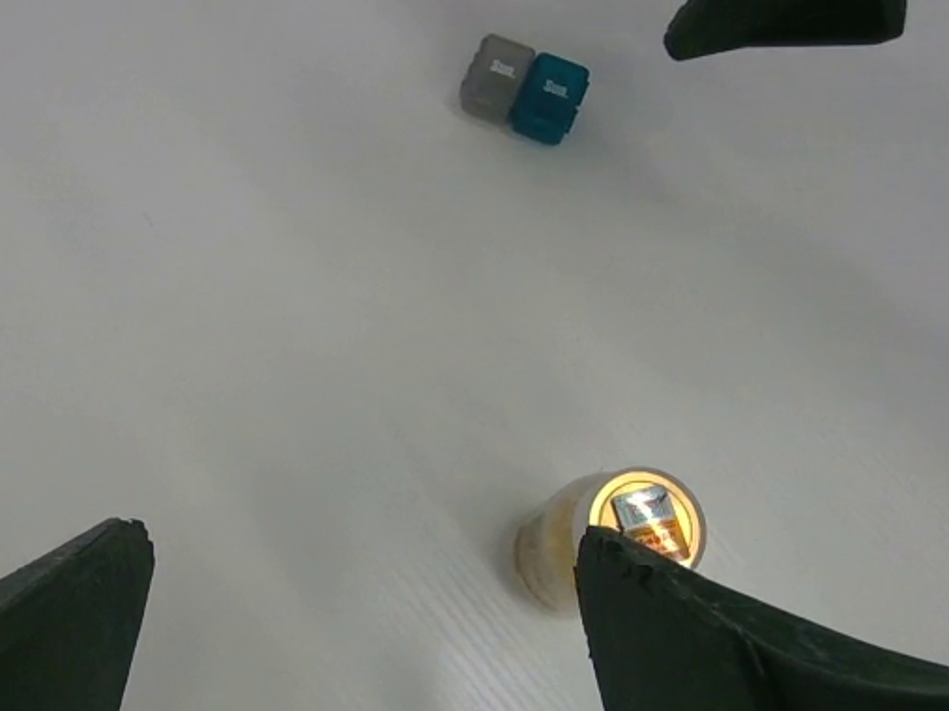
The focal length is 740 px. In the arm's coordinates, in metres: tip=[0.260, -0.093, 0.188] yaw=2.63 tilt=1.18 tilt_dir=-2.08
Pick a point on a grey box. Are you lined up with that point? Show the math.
Grey box: pixel (495, 79)
Spot straight below the gripper: (365, 612)
Error right in the picture ~ 0.064 m
Error up in the picture ~ 0.256 m
Picture right, in the arm's axes = (cos(yaw), sin(yaw)) = (cos(2.63), sin(2.63)) = (-0.872, 0.490)
Picture up, in the arm's axes = (-sin(yaw), cos(yaw)) = (-0.490, -0.872)
Move = error right * picture right + error up * picture up = 0.064 * (-0.872, 0.490) + 0.256 * (-0.490, -0.872) = (-0.181, -0.192) m
Goal = tip + move = (0.260, -0.093) + (-0.181, -0.192) = (0.079, -0.285) m
Distance to move = sqrt((-0.181)**2 + (-0.192)**2) = 0.264 m
Lined up (within 0.02 m)? 0.264 >= 0.02, so no
